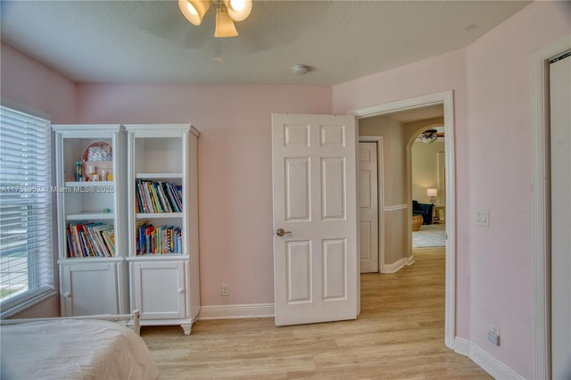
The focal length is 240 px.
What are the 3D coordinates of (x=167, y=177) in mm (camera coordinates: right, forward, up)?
(-1168, 2369, 119)

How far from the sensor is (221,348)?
6.74 feet

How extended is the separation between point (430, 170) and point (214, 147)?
813 centimetres

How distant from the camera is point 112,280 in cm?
216

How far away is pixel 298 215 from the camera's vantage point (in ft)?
7.79

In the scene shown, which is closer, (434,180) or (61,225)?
(61,225)

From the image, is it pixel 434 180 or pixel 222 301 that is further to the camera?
pixel 434 180

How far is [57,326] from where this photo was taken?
1.24 meters

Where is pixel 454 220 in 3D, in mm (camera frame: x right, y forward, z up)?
(1394, 1977, -254)

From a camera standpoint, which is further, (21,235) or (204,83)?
(204,83)

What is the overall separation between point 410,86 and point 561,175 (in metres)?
1.25

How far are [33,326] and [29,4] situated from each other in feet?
5.93

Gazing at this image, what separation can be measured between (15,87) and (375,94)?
3.02 metres

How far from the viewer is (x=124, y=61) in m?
2.07

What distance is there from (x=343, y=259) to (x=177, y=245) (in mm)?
1629

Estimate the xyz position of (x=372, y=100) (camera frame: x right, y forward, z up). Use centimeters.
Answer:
(86, 238, 89)

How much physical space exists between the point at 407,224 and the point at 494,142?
2.73 meters

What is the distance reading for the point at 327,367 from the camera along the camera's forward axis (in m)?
1.81

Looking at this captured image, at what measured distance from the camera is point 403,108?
7.25ft

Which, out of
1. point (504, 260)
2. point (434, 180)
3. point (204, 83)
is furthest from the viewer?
point (434, 180)

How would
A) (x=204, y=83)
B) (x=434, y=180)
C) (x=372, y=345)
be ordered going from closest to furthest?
(x=372, y=345) → (x=204, y=83) → (x=434, y=180)

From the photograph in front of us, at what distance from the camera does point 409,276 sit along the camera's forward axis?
3656 millimetres

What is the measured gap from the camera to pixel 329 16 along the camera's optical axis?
154 cm
